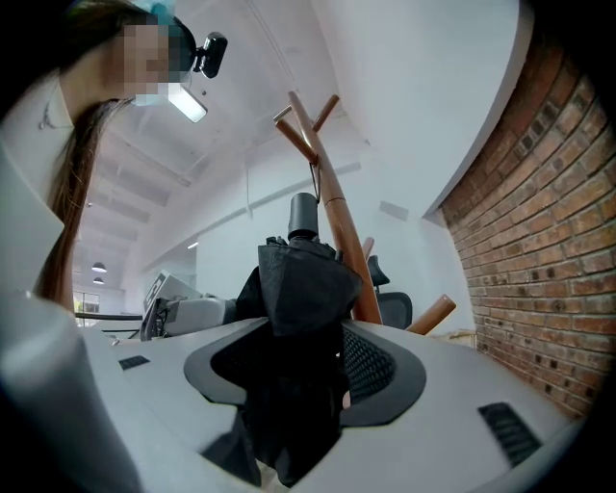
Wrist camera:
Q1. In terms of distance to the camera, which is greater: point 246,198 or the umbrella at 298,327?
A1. point 246,198

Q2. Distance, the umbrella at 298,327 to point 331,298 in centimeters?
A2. around 3.0 cm

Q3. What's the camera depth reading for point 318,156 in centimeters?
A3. around 20.7 cm

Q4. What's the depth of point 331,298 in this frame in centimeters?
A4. around 9.7 cm

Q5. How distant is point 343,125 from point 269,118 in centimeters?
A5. around 97.1 cm

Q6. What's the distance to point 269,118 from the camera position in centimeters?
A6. around 153.9 cm

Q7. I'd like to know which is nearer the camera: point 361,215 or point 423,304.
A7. point 423,304

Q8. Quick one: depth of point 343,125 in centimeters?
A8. around 137.2 cm

